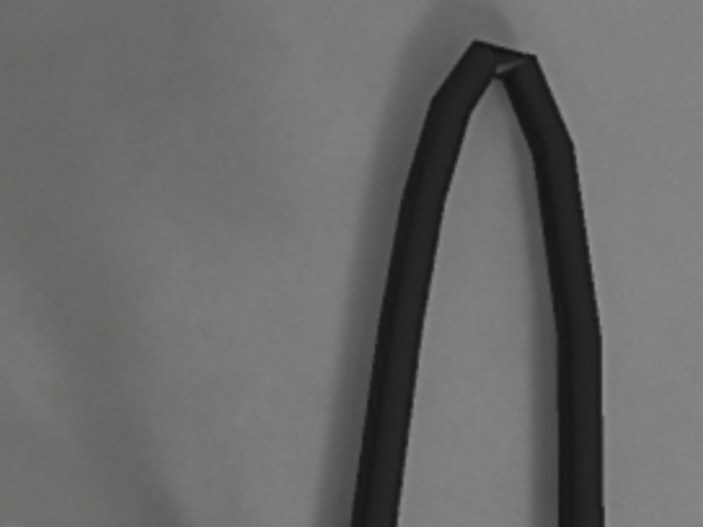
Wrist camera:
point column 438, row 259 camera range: 182 mm
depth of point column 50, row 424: 161 mm
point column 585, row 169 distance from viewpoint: 191 mm
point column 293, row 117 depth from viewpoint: 181 mm
